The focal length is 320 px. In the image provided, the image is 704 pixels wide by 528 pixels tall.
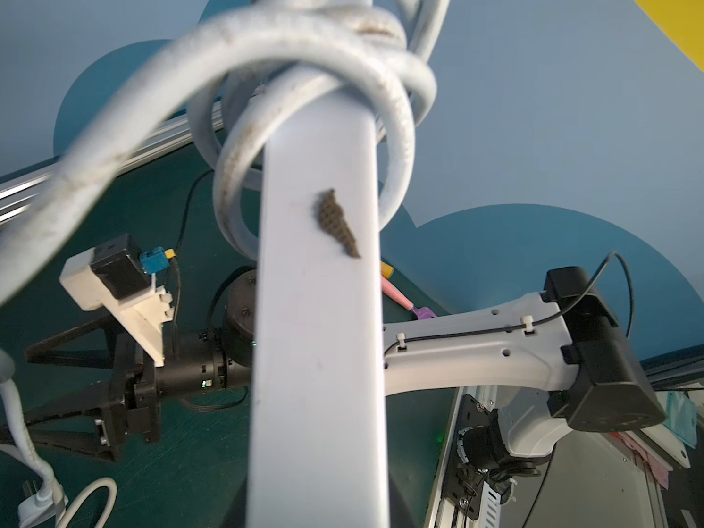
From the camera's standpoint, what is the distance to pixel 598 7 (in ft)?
1.527

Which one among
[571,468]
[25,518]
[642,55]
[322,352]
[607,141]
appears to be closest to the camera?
[322,352]

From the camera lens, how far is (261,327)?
0.191ft

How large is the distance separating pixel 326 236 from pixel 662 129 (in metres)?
0.644

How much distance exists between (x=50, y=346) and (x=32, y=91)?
288 mm

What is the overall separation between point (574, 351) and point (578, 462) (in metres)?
0.670

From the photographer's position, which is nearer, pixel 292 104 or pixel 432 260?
pixel 292 104

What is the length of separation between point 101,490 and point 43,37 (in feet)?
1.480

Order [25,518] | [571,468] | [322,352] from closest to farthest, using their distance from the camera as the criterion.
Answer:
[322,352] < [25,518] < [571,468]

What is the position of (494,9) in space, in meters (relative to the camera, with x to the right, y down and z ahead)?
(0.197, -0.337, 0.497)

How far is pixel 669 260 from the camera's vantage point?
600 mm

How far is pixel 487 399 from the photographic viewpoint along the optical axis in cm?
68.0

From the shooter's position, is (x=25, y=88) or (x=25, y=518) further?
(x=25, y=88)

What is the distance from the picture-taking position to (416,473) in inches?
20.29

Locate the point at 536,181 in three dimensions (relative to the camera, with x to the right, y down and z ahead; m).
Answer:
(0.312, -0.131, 0.599)

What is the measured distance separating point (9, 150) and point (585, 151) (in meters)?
0.796

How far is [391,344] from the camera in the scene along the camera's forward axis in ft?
0.932

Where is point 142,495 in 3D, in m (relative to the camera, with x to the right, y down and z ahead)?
(-0.233, 0.240, 0.315)

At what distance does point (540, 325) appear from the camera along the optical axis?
0.264 meters

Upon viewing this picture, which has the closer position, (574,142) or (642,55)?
(642,55)

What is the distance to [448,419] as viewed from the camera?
0.607 meters

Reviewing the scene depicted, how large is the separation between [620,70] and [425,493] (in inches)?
24.96

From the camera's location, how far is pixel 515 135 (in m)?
0.573
